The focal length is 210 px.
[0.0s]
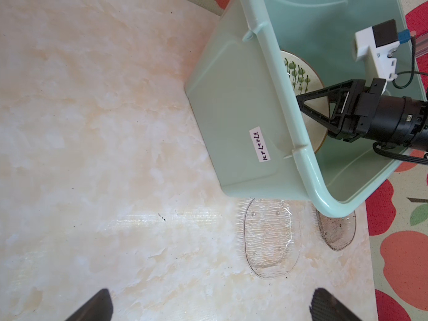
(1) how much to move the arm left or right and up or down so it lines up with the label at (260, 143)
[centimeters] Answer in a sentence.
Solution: Depth aside, aligning with the label at (260, 143) needs a move of 5.7 centimeters to the right and 1.7 centimeters up.
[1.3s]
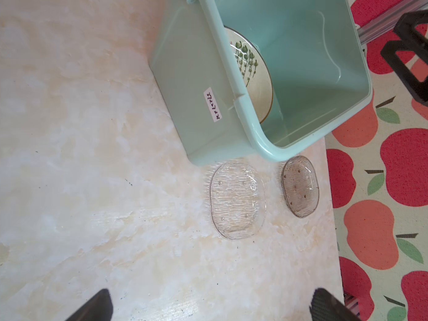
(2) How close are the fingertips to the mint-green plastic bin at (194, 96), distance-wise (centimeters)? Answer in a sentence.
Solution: The mint-green plastic bin at (194, 96) is located 25.3 centimeters from the end effector's fingertips.
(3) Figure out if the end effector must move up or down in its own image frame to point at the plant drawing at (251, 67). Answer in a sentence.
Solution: In the wrist camera frame, the gripper points at the plant drawing at (251, 67) by going up.
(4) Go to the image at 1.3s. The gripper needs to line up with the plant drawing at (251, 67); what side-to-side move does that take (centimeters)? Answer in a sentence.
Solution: The left/right displacement of the plant drawing at (251, 67) relative to the tool tip is 8.1 centimeters to the right.
